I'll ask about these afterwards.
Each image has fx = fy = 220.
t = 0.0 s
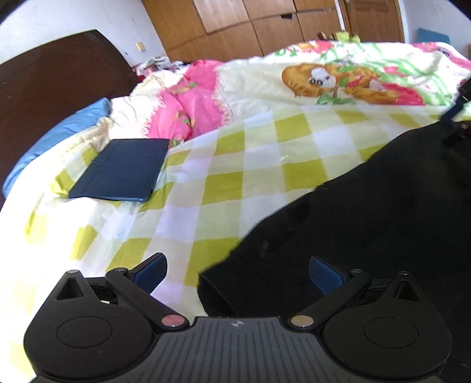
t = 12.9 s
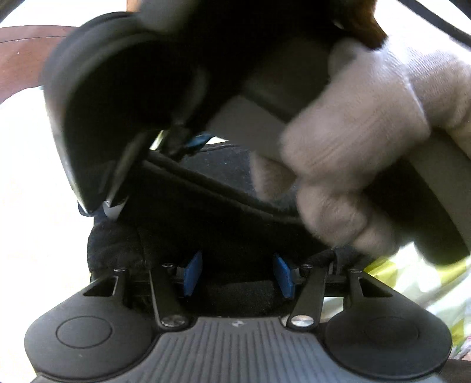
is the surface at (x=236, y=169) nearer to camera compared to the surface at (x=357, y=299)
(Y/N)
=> N
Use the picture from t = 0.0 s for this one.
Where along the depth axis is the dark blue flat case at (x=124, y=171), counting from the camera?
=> The dark blue flat case at (x=124, y=171) sits about 38.2 centimetres away.
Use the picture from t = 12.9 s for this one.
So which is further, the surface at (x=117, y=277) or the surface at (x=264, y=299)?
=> The surface at (x=264, y=299) is the more distant one.
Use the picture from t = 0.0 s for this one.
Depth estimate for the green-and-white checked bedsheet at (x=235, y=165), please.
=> That's 33.0 centimetres.
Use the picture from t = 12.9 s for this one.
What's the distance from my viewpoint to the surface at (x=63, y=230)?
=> 20.4 centimetres.
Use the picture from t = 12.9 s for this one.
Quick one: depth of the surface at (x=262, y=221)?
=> Depth: 15.6 centimetres.
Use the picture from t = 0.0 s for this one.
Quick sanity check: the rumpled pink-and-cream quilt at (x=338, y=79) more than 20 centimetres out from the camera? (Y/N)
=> Y
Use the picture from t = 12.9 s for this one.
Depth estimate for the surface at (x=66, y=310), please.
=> 5.1 centimetres from the camera.
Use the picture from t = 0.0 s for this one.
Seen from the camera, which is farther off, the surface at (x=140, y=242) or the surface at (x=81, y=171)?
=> Farther: the surface at (x=81, y=171)
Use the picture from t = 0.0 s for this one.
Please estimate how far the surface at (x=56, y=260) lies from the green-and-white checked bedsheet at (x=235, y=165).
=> roughly 30.9 centimetres
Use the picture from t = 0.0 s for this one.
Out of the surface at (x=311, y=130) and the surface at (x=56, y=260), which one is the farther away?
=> The surface at (x=311, y=130), I'd say.
